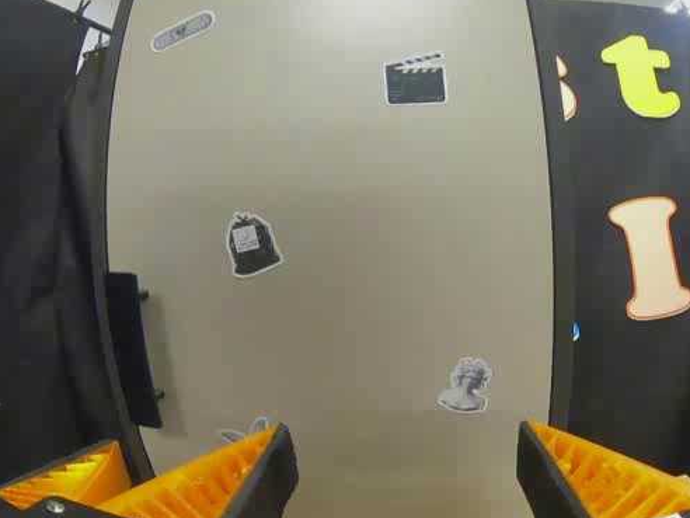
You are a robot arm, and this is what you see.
point column 410, row 214 depth estimate (mm)	311
depth at point column 424, row 317 (mm)	314
estimated depth of point column 492, row 51 (mm)	293
point column 314, row 469 camera depth (mm)	337
point column 536, row 246 camera range (mm)	296
lens-to-point column 438, row 324 distance (mm)	313
depth at point column 450, row 35 (mm)	298
distance between point column 492, row 51 and point column 410, row 214 (mm)	158
